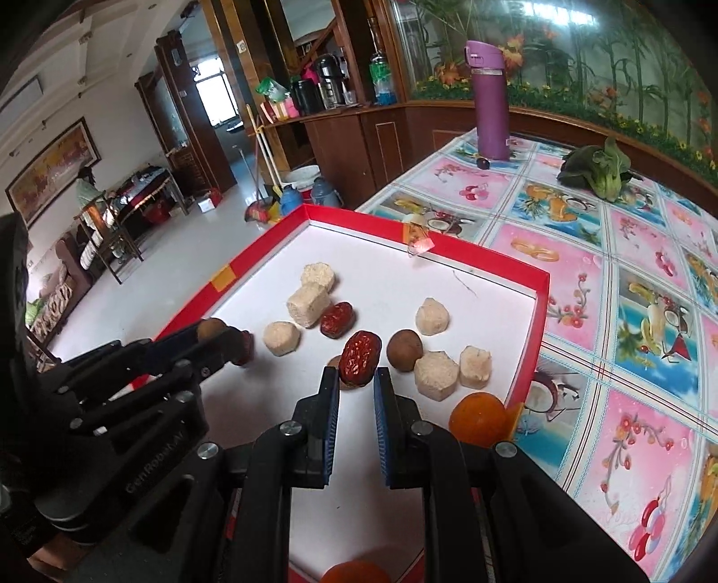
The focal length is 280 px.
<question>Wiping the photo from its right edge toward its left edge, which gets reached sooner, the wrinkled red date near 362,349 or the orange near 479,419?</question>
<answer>the orange</answer>
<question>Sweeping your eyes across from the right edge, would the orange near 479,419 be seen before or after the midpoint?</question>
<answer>before</answer>
